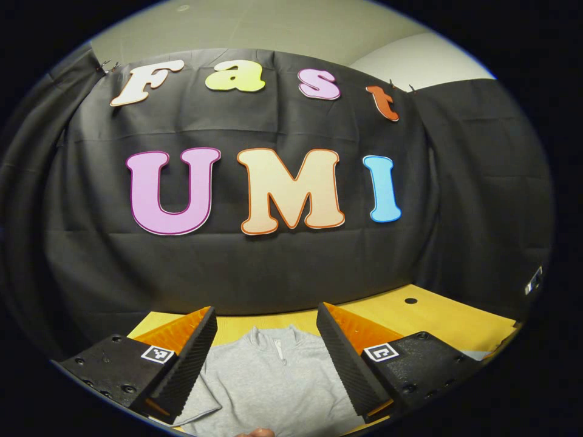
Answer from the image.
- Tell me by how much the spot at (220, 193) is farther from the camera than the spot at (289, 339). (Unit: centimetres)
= 13
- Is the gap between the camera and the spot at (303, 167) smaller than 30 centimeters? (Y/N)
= N
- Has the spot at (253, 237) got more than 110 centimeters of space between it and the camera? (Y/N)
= N
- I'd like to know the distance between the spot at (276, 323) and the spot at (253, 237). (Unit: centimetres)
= 32
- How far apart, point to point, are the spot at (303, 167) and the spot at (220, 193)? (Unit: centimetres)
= 28
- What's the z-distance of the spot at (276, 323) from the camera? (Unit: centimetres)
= 53
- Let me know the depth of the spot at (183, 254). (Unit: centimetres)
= 51
